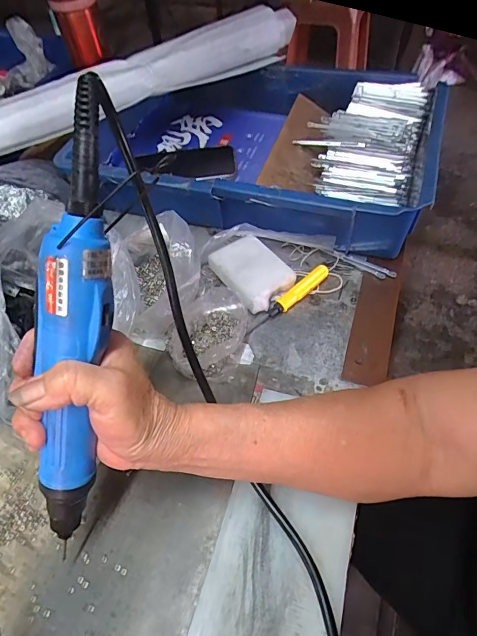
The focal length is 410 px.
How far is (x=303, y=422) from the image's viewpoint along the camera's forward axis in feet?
0.88

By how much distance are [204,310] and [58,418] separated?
20.6 cm

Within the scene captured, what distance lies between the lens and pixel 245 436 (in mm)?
262

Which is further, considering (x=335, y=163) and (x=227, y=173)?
(x=227, y=173)

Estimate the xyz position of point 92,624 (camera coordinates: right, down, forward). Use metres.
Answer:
(-0.101, 0.211, 0.281)

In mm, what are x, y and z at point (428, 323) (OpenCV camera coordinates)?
(506, 14, 1080)

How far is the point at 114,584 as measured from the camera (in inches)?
11.56

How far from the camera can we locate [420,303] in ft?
3.67

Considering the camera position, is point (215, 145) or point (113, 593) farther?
point (215, 145)

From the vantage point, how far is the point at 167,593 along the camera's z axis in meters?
0.29

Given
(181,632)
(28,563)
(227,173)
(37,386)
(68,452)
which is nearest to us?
(37,386)

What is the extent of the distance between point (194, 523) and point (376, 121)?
1.528 ft

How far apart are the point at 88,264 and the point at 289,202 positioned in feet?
0.83

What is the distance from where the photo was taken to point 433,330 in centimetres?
106.9

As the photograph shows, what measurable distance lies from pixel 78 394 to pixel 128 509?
0.16 metres

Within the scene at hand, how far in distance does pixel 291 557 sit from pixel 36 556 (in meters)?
0.19

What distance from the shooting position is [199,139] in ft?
1.96

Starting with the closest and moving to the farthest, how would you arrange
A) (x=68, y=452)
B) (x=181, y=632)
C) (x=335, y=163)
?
(x=68, y=452), (x=181, y=632), (x=335, y=163)

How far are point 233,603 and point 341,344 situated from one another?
0.23 m

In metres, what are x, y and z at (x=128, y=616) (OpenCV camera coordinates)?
(-0.076, 0.207, 0.282)

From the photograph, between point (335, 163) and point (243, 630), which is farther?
point (335, 163)

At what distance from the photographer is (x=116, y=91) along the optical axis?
0.51 m

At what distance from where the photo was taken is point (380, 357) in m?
0.38
